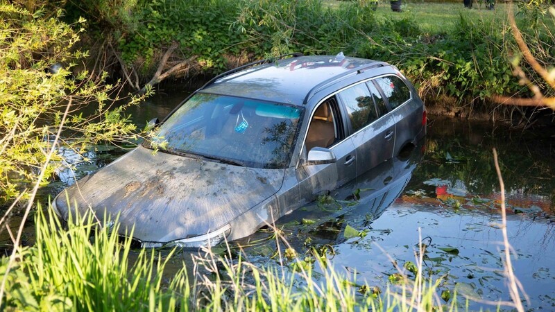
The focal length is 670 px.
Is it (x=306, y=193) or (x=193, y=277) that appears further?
(x=306, y=193)

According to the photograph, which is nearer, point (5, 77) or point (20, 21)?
point (5, 77)

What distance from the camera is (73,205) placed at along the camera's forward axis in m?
6.01

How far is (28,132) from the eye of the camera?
5410 millimetres

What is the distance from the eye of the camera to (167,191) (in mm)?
6031

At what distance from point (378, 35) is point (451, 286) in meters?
7.73

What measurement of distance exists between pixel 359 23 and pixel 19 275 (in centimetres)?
1046

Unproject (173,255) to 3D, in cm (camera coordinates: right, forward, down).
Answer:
(-86, 556, 83)

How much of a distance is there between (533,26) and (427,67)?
2328mm

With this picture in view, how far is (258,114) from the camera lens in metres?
6.97

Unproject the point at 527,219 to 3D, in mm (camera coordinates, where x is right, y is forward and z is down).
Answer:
(2728, 7301, 692)

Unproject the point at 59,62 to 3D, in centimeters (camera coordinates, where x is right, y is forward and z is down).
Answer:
(-421, 1293, -180)

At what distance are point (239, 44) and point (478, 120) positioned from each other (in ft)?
16.1

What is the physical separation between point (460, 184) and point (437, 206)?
1.08m

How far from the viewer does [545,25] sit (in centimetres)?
1077

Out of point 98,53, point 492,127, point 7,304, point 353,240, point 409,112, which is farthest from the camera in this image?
point 98,53

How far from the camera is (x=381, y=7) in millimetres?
20453

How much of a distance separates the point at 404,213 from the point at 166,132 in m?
2.73

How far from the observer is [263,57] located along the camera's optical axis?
13.1m

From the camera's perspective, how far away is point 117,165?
6.65 metres

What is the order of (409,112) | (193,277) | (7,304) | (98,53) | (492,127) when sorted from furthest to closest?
(98,53) > (492,127) > (409,112) > (193,277) > (7,304)

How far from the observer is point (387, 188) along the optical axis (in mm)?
8031

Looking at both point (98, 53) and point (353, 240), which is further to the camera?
point (98, 53)
